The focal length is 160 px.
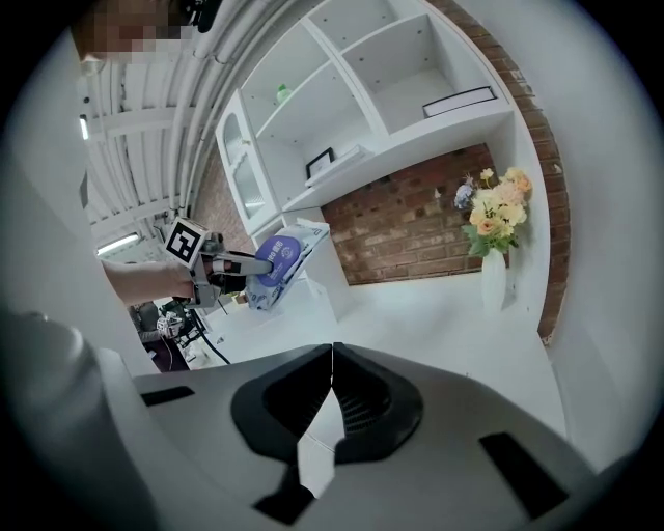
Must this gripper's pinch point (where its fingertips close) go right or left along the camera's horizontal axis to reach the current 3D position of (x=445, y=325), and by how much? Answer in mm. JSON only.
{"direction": "right", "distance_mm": 356}

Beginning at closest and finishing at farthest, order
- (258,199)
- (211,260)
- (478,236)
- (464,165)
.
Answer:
(211,260)
(478,236)
(464,165)
(258,199)

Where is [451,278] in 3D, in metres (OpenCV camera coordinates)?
(0.441, 0.041, 0.502)

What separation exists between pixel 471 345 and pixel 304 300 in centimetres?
56.9

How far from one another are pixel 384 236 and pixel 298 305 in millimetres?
470

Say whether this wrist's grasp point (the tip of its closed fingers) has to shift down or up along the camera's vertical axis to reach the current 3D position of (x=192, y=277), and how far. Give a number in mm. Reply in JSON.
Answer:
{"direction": "up", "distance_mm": 36}

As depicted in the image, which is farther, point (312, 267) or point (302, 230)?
point (312, 267)

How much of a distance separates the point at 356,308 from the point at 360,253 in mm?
271

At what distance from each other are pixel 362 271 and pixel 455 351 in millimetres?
555

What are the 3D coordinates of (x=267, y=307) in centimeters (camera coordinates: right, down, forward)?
(-13.0, 8.0, 29.5)

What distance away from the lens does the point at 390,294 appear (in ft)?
2.190

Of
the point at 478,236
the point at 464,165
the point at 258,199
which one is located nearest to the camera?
the point at 478,236

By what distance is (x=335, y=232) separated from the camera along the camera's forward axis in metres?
0.811

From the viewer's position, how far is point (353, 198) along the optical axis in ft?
2.239

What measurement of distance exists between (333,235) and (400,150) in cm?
55.5

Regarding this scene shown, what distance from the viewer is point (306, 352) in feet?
0.304

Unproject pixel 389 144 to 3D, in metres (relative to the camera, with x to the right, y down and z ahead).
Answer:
(0.123, -0.265, 0.279)

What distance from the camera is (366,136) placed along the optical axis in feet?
1.573

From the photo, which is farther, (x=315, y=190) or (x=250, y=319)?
(x=250, y=319)

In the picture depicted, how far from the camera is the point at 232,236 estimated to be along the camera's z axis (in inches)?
61.94

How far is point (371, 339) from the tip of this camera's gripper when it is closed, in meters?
0.452

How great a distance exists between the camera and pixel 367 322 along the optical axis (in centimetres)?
59.3

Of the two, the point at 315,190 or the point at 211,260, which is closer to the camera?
the point at 211,260

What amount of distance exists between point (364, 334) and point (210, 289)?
19.07 inches

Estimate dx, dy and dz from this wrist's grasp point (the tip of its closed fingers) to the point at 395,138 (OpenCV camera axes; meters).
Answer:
(0.141, -0.327, 0.159)

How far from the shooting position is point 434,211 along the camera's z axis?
0.520 m

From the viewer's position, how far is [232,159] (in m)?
0.581
